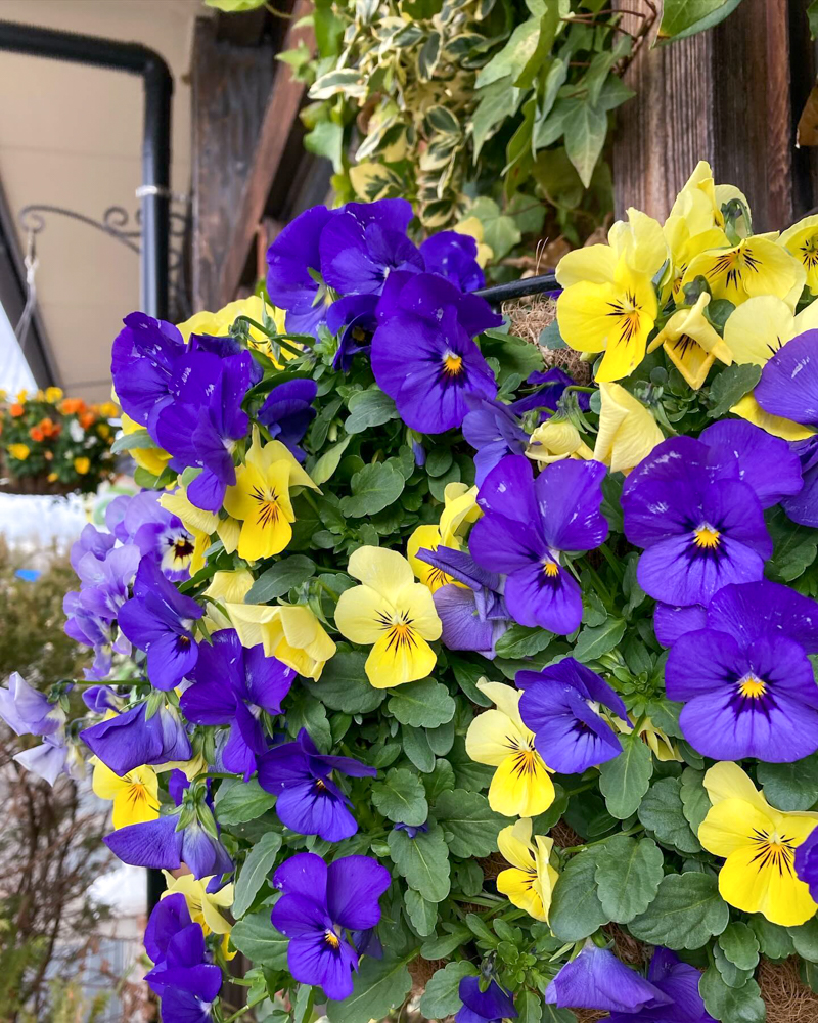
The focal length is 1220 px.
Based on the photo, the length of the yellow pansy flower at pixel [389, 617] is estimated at two inches.
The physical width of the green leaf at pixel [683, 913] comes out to one inch.
